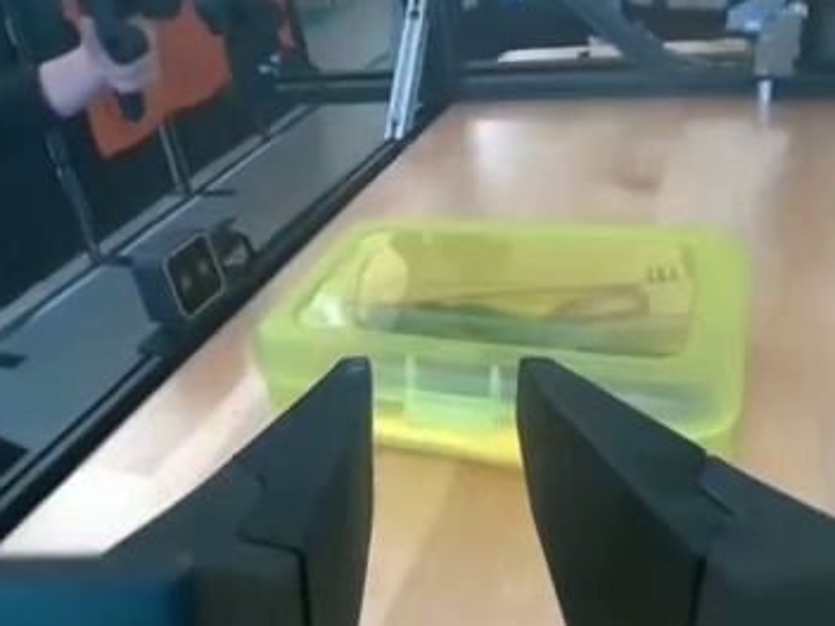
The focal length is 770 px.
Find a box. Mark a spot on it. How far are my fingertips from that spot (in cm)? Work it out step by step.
Where the fingertips would meet: at (457, 400), depth: about 10.9 cm
Box: at (444, 299), depth: about 41.5 cm
Forward = object depth - fingertip depth = 41.5 - 10.9 = 30.6 cm
Right of the fingertips: about 2.3 cm
Down from the fingertips: about -0.2 cm
Total distance = sqrt(forward^2 + right^2 + down^2) = sqrt(30.6^2 + 2.3^2 + (-0.2)^2) = 30.7 cm
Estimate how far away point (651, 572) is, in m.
0.07
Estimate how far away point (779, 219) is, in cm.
48.6
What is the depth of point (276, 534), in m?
0.06
